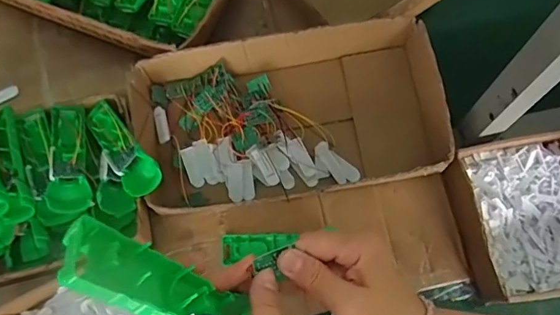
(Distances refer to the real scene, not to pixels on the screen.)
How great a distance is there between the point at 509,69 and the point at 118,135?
1.596 ft

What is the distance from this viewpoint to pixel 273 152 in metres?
0.661

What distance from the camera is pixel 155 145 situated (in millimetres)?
697

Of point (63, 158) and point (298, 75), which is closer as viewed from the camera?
point (63, 158)

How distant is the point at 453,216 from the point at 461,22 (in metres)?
0.393

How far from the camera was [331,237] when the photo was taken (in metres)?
0.335

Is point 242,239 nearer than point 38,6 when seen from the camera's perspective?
Yes

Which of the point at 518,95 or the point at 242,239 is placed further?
the point at 242,239

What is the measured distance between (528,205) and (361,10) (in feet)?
1.381

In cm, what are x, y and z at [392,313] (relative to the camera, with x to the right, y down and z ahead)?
(7.6, 10.6, 31.5)

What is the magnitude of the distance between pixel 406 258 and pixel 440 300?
0.070 m

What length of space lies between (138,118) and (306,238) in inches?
16.25

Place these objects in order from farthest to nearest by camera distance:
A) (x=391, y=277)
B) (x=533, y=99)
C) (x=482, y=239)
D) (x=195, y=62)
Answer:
(x=195, y=62) > (x=482, y=239) > (x=533, y=99) > (x=391, y=277)

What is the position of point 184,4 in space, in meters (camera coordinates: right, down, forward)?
(-0.151, -0.241, 0.732)

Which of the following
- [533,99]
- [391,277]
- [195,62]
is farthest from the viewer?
[195,62]

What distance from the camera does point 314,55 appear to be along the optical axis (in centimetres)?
69.8

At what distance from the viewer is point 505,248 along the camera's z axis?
0.636 metres

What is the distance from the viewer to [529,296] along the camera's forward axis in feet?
1.935

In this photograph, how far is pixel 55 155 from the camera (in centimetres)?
59.7

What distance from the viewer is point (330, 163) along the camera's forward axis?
2.182ft

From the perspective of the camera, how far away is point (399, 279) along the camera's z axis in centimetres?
32.9

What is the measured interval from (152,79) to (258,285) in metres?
0.475

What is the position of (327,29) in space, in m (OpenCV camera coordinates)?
(0.068, -0.186, 0.673)
